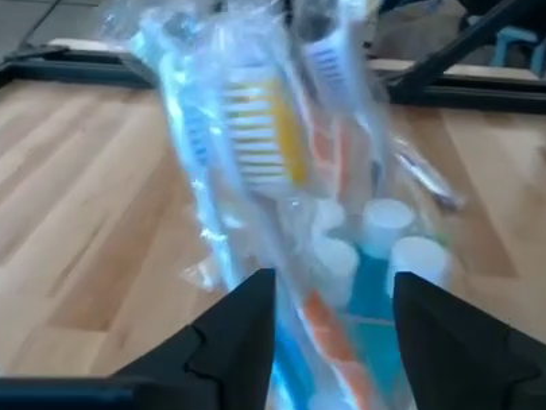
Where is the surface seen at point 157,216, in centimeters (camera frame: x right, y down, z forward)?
(-9.1, 0.9, 34.9)

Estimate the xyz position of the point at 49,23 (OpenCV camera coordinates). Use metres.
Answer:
(-1.865, -1.512, 3.771)

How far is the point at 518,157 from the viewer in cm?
43.9

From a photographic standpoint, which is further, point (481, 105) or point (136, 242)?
point (481, 105)

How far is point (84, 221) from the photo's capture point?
341 millimetres

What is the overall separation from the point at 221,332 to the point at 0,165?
16.33 inches

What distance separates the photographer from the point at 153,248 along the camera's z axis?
317mm

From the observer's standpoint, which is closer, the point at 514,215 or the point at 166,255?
the point at 166,255

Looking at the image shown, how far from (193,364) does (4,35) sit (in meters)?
4.281

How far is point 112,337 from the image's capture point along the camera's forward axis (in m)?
0.252

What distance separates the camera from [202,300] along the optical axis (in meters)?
0.277

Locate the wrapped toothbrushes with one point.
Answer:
(313, 339)

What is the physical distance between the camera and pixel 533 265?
306 mm

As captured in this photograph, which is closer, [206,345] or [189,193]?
[206,345]

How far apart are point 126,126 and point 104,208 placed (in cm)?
15.3

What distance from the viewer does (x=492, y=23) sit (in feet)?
1.572

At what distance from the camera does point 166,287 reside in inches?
11.24
